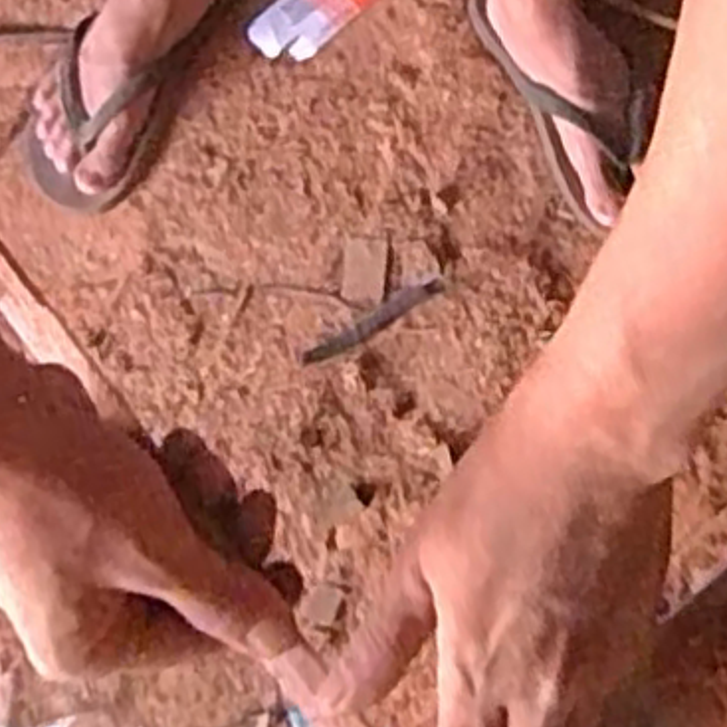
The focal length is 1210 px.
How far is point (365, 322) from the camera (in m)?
0.986
